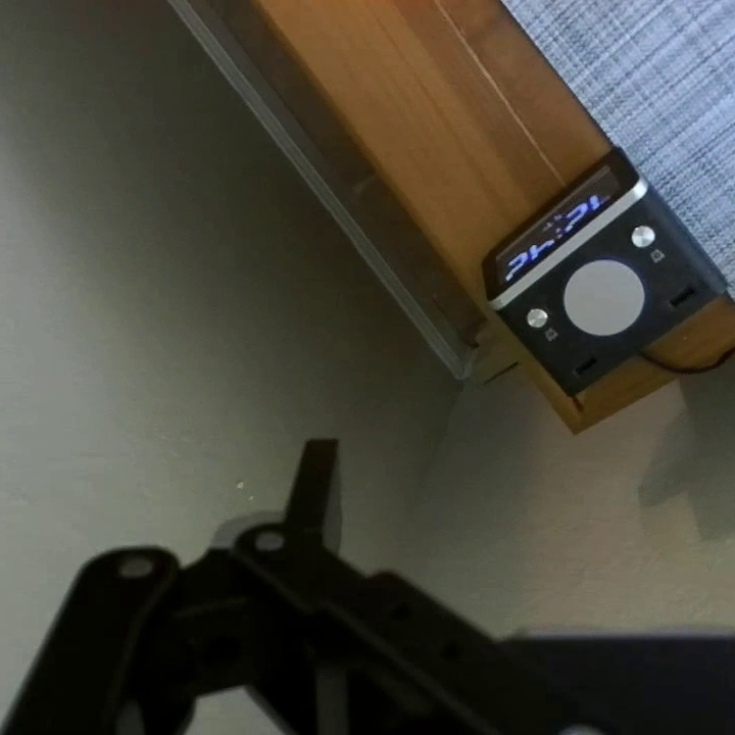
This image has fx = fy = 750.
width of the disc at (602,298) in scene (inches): 1.6
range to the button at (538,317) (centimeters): 38.8
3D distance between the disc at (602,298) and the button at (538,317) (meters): 0.034
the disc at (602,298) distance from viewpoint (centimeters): 37.6
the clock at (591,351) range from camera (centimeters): 39.0
